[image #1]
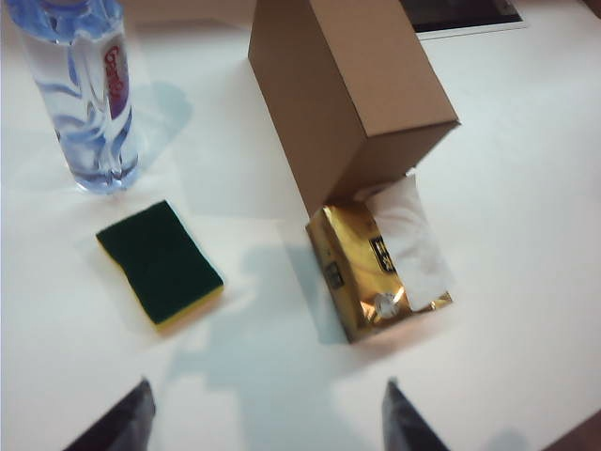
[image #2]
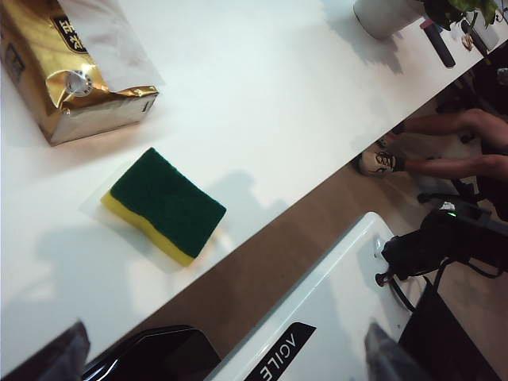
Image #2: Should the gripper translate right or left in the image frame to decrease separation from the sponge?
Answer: left
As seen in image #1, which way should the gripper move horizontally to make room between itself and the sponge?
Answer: right
